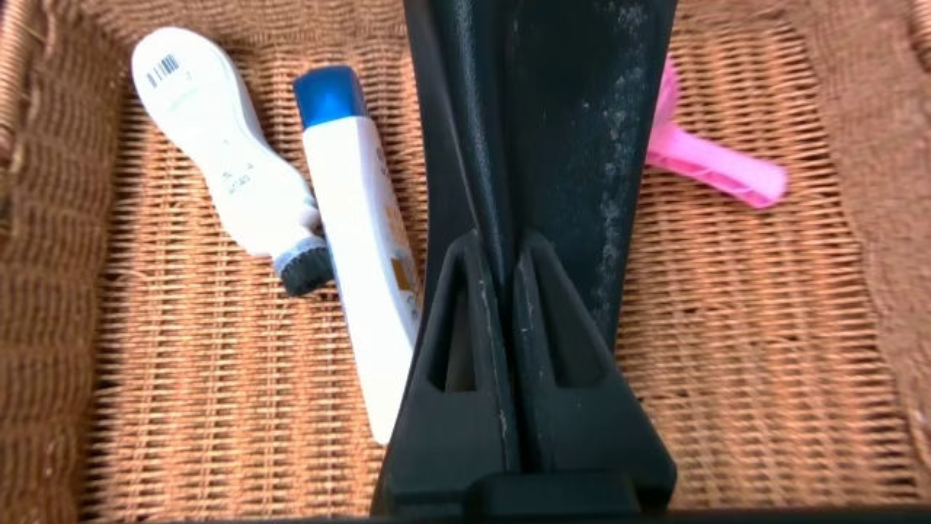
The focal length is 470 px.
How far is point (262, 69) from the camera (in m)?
0.262
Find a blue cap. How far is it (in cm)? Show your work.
Location: (328, 89)
Endpoints: (297, 101), (360, 88)
Span in pixels = sqrt((360 - 297)^2 + (101 - 88)^2) = 64 px
True span: about 2.9 cm
Depth = focal length * true span / span in pixels = 470 * 2.9 / 64 = 21.3 cm
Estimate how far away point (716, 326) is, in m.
0.226
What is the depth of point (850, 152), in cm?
23.2
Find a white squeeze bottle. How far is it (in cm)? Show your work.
Location: (360, 216)
Endpoints: (332, 260), (407, 242)
Span in pixels = sqrt((407 - 332)^2 + (260 - 242)^2) = 77 px
True span: about 3.3 cm
Depth = focal length * true span / span in pixels = 470 * 3.3 / 77 = 20.1 cm
